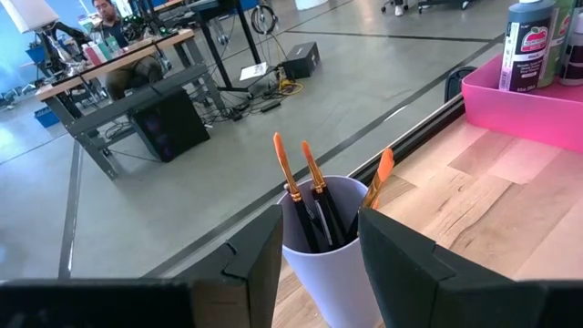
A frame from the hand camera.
Input: Work out how far left or right the cup at pixel (331, 272) is from the claw. I need it in cm. Digits only. Count left as positive.
Output: -1.4
Input: How far is the cup at pixel (331, 272) in front of your fingers, counting only the direction they point? I need it in cm. Digits only.
Output: 6.5
Input: In the camera on the hand, the cup at pixel (331, 272) is how much up or down from the gripper center line? I need it in cm. Digits only. Count down as positive.
Output: 7.9
